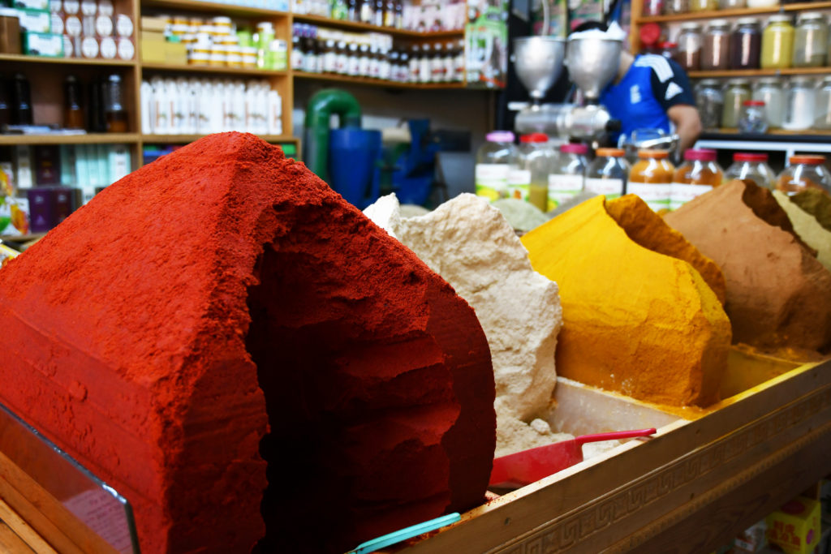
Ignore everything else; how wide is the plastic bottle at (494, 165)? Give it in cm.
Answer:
11 cm
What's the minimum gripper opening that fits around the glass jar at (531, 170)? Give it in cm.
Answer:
13 cm
